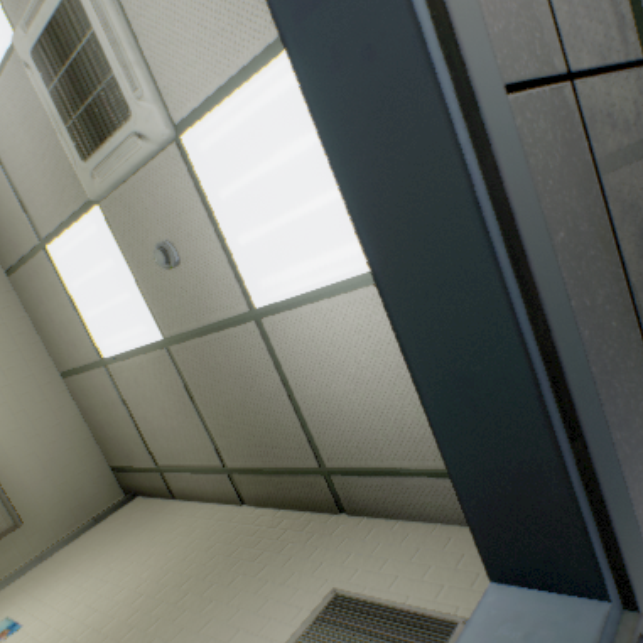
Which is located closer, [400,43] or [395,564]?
[400,43]

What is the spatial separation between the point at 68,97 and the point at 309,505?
9.09 ft

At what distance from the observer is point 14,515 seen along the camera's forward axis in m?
4.52

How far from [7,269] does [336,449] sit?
3596 mm

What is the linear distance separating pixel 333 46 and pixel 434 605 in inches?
83.6

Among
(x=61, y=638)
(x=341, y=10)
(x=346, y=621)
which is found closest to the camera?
(x=341, y=10)

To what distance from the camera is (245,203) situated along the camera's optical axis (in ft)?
8.89

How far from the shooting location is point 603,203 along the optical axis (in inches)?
42.2

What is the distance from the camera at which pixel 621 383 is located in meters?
0.98

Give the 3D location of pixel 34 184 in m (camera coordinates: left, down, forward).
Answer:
(2.02, -0.95, 3.97)

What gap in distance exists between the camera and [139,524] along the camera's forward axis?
4338 mm

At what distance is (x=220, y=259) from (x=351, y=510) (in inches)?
63.7

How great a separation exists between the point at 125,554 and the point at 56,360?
6.55 ft

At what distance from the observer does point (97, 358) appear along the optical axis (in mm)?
4428

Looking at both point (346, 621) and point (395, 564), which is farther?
point (395, 564)

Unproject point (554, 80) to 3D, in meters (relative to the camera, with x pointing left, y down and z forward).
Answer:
(-0.42, -0.42, 0.98)

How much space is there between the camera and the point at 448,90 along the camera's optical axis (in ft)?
2.21

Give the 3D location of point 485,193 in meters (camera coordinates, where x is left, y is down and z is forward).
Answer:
(-0.21, -0.16, 0.70)

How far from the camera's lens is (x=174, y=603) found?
116 inches

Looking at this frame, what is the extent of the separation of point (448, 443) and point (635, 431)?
42 centimetres

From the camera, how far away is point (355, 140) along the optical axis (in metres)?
0.76

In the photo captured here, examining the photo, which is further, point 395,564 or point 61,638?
point 61,638

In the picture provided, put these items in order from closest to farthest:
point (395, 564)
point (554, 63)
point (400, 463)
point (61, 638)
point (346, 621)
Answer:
1. point (554, 63)
2. point (346, 621)
3. point (395, 564)
4. point (400, 463)
5. point (61, 638)
